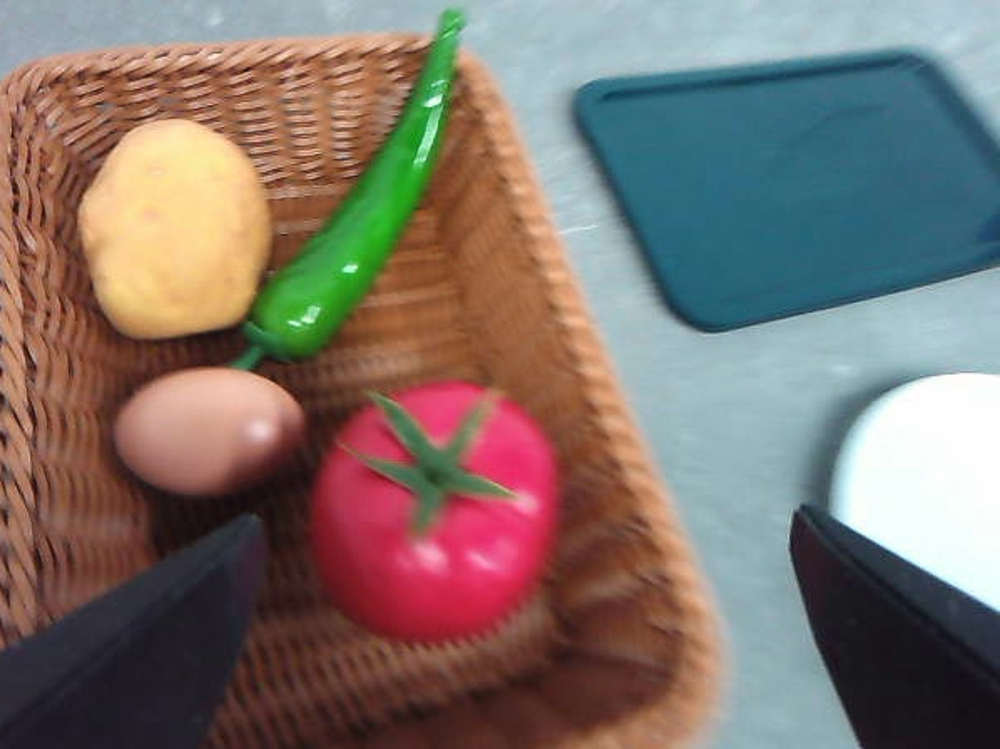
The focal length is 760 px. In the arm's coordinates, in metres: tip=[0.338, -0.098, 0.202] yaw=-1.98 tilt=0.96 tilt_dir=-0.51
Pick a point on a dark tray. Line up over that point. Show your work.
Dark tray: at (803, 181)
Going straight down, the gripper lands at: (464, 704)
Error right in the image ≈ 0.177 m
Error up in the image ≈ 0.272 m
Image right, in the arm's axes = (cos(yaw), sin(yaw)) = (cos(-1.98), sin(-1.98)) = (-0.398, -0.917)
Image up, in the arm's axes = (-sin(yaw), cos(yaw)) = (0.917, -0.398)
Move = error right * image right + error up * image up = 0.177 * (-0.398, -0.917) + 0.272 * (0.917, -0.398) = (0.179, -0.271) m
Target = tip + move = (0.338, -0.098) + (0.179, -0.271) = (0.517, -0.369) m
Length of the move = sqrt(0.179^2 + (-0.271)^2) = 0.325 m
Lined up to begin with (within 0.02 m)? 0.325 >= 0.02, so no
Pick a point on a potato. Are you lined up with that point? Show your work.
Potato: at (173, 228)
Going straight down, the gripper lands at: (464, 704)
Error right in the image ≈ -0.112 m
Error up in the image ≈ 0.138 m
Image right, in the arm's axes = (cos(yaw), sin(yaw)) = (cos(-1.98), sin(-1.98)) = (-0.398, -0.917)
Image up, in the arm's axes = (-sin(yaw), cos(yaw)) = (0.917, -0.398)
Move = error right * image right + error up * image up = -0.112 * (-0.398, -0.917) + 0.138 * (0.917, -0.398) = (0.171, 0.048) m
Target = tip + move = (0.338, -0.098) + (0.171, 0.048) = (0.509, -0.050) m
Length of the move = sqrt(0.171^2 + 0.048^2) = 0.178 m
Lined up (within 0.02 m)? 0.178 >= 0.02, so no
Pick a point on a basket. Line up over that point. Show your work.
Basket: at (535, 298)
Going straight down, the gripper lands at: (464, 704)
Error right in the image ≈ 0.018 m
Error up in the image ≈ 0.137 m
Image right, in the arm's axes = (cos(yaw), sin(yaw)) = (cos(-1.98), sin(-1.98)) = (-0.398, -0.917)
Image up, in the arm's axes = (-sin(yaw), cos(yaw)) = (0.917, -0.398)
Move = error right * image right + error up * image up = 0.018 * (-0.398, -0.917) + 0.137 * (0.917, -0.398) = (0.118, -0.071) m
Target = tip + move = (0.338, -0.098) + (0.118, -0.071) = (0.456, -0.169) m
Length of the move = sqrt(0.118^2 + (-0.071)^2) = 0.138 m
Lined up to begin with (within 0.02 m)? 0.138 >= 0.02, so no
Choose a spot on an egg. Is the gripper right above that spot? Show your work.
Egg: at (206, 428)
Going straight down, the gripper lands at: (464, 704)
Error right in the image ≈ -0.091 m
Error up in the image ≈ 0.074 m
Image right, in the arm's axes = (cos(yaw), sin(yaw)) = (cos(-1.98), sin(-1.98)) = (-0.398, -0.917)
Image up, in the arm's axes = (-sin(yaw), cos(yaw)) = (0.917, -0.398)
Move = error right * image right + error up * image up = -0.091 * (-0.398, -0.917) + 0.074 * (0.917, -0.398) = (0.104, 0.054) m
Target = tip + move = (0.338, -0.098) + (0.104, 0.054) = (0.442, -0.044) m
Length of the move = sqrt(0.104^2 + 0.054^2) = 0.117 m
Lined up (within 0.02 m)? 0.117 >= 0.02, so no
